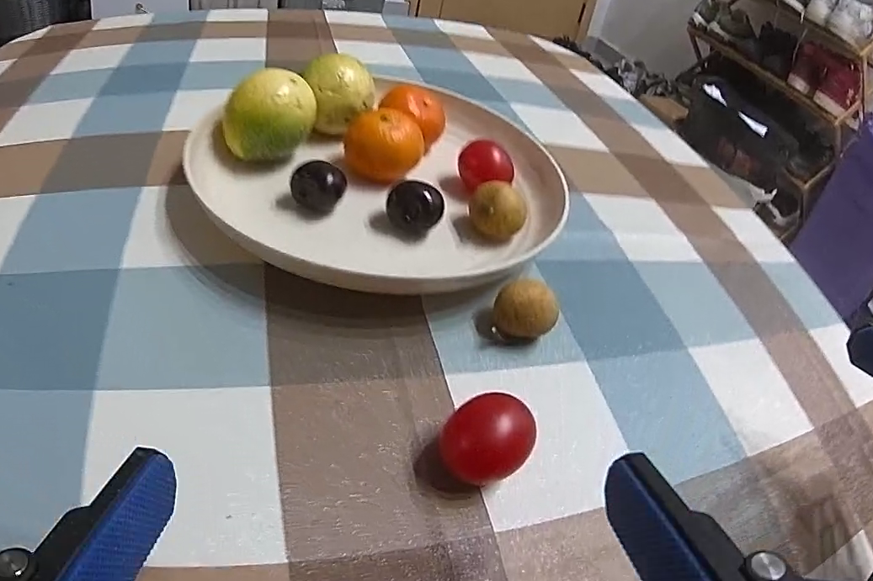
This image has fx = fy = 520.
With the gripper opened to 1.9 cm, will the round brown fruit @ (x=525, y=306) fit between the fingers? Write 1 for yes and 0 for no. 0
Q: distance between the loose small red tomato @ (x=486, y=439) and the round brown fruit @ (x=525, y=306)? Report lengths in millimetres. About 85 mm apart.
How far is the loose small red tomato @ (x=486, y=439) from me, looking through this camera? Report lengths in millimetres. I'd estimate 184 mm.
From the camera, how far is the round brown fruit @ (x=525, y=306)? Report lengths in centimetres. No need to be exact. Roughly 25 cm from the viewpoint.
